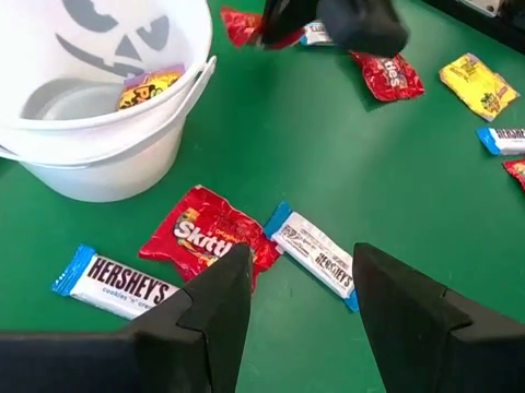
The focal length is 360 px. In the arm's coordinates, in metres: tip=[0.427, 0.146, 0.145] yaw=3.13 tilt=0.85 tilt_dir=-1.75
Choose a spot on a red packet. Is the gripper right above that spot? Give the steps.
Red packet: pixel (201, 233)
Spot straight below the gripper: (249, 329)
Error right in the picture ≈ -0.038 m
Error up in the picture ≈ 0.063 m
Picture right, in the arm's axes = (cos(yaw), sin(yaw)) = (cos(3.13), sin(3.13)) = (-1.000, 0.012)
Picture up, in the arm's axes = (-sin(yaw), cos(yaw)) = (-0.012, -1.000)
Move = error right * picture right + error up * picture up = -0.038 * (-1.000, 0.012) + 0.063 * (-0.012, -1.000) = (0.037, -0.063) m
Goal = tip + move = (0.427, 0.146) + (0.037, -0.063) = (0.464, 0.083) m
Length of the move = sqrt(0.037^2 + (-0.063)^2) = 0.073 m
Lined up (within 0.02 m)? 0.073 >= 0.02, so no
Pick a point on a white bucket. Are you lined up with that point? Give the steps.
White bucket: pixel (76, 109)
Spot straight below the gripper: (249, 329)
Error right in the picture ≈ -0.145 m
Error up in the picture ≈ 0.158 m
Picture right, in the arm's axes = (cos(yaw), sin(yaw)) = (cos(3.13), sin(3.13)) = (-1.000, 0.012)
Picture up, in the arm's axes = (-sin(yaw), cos(yaw)) = (-0.012, -1.000)
Move = error right * picture right + error up * picture up = -0.145 * (-1.000, 0.012) + 0.158 * (-0.012, -1.000) = (0.143, -0.160) m
Goal = tip + move = (0.427, 0.146) + (0.143, -0.160) = (0.570, -0.014) m
Length of the move = sqrt(0.143^2 + (-0.160)^2) = 0.215 m
Lined up (within 0.02 m)? 0.215 >= 0.02, so no
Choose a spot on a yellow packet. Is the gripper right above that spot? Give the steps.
Yellow packet: pixel (148, 87)
Spot straight below the gripper: (249, 329)
Error right in the picture ≈ -0.086 m
Error up in the picture ≈ 0.161 m
Picture right, in the arm's axes = (cos(yaw), sin(yaw)) = (cos(3.13), sin(3.13)) = (-1.000, 0.012)
Picture up, in the arm's axes = (-sin(yaw), cos(yaw)) = (-0.012, -1.000)
Move = error right * picture right + error up * picture up = -0.086 * (-1.000, 0.012) + 0.161 * (-0.012, -1.000) = (0.084, -0.162) m
Goal = tip + move = (0.427, 0.146) + (0.084, -0.162) = (0.511, -0.016) m
Length of the move = sqrt(0.084^2 + (-0.162)^2) = 0.182 m
Lined up (within 0.02 m)? 0.182 >= 0.02, so no
